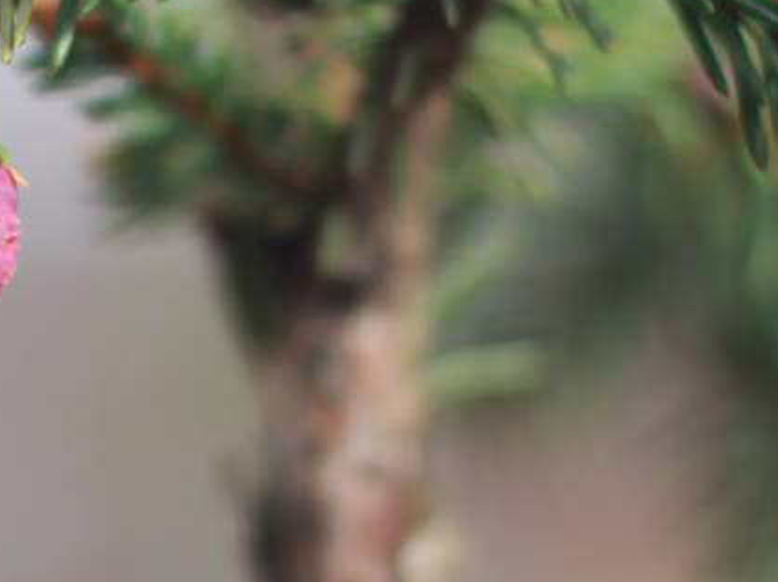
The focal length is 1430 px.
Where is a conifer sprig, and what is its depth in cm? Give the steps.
Position in the image: (200, 109)
Edges: (34, 13), (315, 194)
Size in pixels = sqrt((315 - 34)**2 + (194 - 13)**2) = 334 px
True size ~ 4.3 cm
Distance from the camera = focal length * true size / size in pixels = 1430 * 4.3 / 334 = 18.4 cm
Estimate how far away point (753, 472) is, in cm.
23.6
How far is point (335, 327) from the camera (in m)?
0.187
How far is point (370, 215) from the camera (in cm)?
17.8
